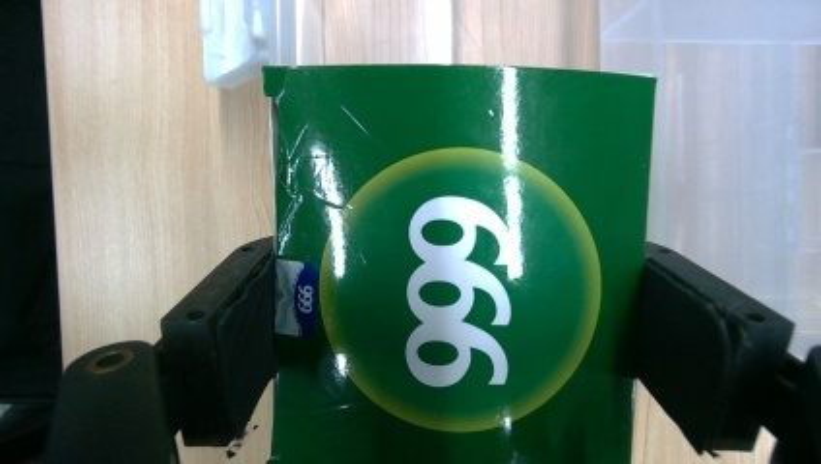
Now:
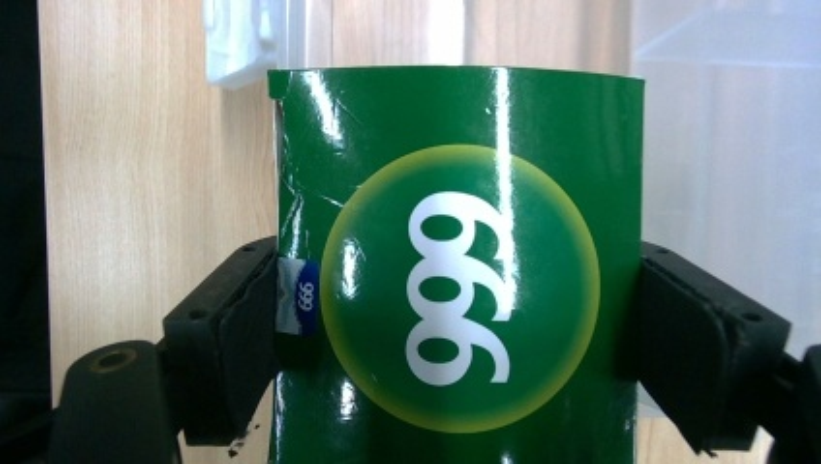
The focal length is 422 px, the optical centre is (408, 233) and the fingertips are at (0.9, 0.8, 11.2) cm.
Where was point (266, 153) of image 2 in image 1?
[264, 151]
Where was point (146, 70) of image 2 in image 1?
[147, 76]
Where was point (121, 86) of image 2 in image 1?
[123, 92]
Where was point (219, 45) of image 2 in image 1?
[215, 47]
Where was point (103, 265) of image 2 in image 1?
[110, 264]
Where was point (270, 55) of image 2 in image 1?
[263, 52]
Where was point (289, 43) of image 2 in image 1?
[281, 42]
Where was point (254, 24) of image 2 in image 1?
[247, 23]
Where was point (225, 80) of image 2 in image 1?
[222, 79]
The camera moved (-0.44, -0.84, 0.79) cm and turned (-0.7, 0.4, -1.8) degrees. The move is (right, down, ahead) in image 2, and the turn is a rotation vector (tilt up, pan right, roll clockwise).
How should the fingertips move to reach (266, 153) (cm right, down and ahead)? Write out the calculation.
Same point in image 1: (264, 151)
Lens distortion: small
Without the rotation = (264, 151) rotated by (0.7, -0.4, 1.8) degrees = (263, 141)
Disparity in y = 141 - 153 = -12 px
Pixels from centre = 141 - 233 = -92 px
Depth = (focal length * move down - pixels from centre * move ahead) / disparity = (422 * (-0.84) - (-92) * 0.79) / (-12) = (-354.48 - (-72.68)) / (-12) = -281.8 / (-12) = 23.5 cm
Right of the camera = (x - centre x) * depth / focal length = (266 - 408) * 23.5 / 422 = -7.9 cm
Down from the camera = (y - centre y) * depth / focal length = (153 - 233) * 23.5 / 422 = -4.5 cm
Offset = (right, down, depth) - fingertips = (-7.9, -4.5, 23.5) - (0.9, 0.8, 11.2) = (-8.8, -5.3, 12.3) cm
Would closing now pinch that exact spot? no
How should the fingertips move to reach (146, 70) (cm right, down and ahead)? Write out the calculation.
Same point in image 1: (147, 76)
Lens distortion: small
Without the rotation = (147, 76) rotated by (0.7, -0.4, 1.8) degrees = (147, 61)
Disparity in y = 61 - 70 = -9 px, too small to triangulate
Depth by eye: about 22.7 cm
Right of the camera: about -14.3 cm
Down from the camera: about -8.9 cm
Offset = (right, down, depth) - fingertips = (-14.3, -8.9, 22.7) - (0.9, 0.8, 11.2) = (-15.2, -9.7, 11.5) cm
Would closing now pinch that exact spot? no
